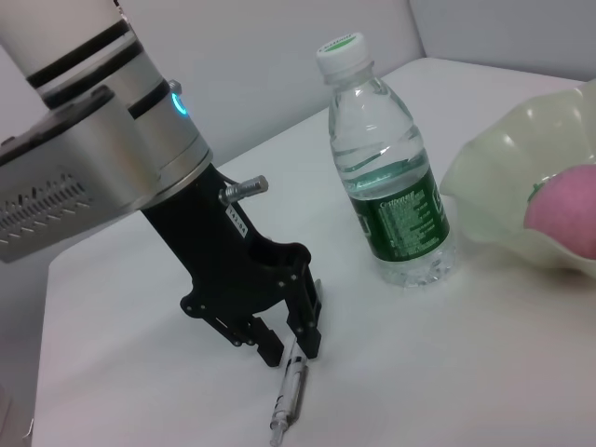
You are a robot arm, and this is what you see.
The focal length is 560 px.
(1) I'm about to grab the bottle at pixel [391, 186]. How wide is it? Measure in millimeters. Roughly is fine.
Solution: 58
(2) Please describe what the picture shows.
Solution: A robot arm with a black gripper is positioned over a pen-like object on a white table, with a labelled plastic bottle and a pale bowl nearby.
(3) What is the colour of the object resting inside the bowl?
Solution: Pink
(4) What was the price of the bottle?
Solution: The price of the bottle cannot be determined from the photo.
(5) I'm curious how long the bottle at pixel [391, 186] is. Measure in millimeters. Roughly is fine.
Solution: 179
